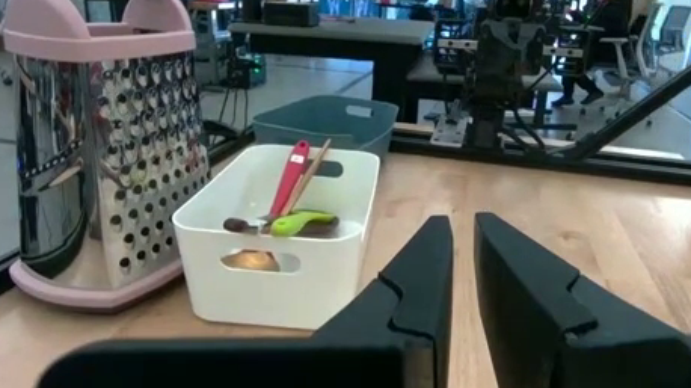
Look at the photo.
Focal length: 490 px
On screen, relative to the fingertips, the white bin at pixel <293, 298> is lower.
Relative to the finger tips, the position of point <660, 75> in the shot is higher.
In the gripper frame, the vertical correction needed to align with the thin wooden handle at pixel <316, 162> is 126 mm down.
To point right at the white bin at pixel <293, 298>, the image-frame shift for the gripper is down.
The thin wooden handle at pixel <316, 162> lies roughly 394 mm from the fingertips.
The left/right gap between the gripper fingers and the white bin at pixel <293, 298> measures 98 mm left.
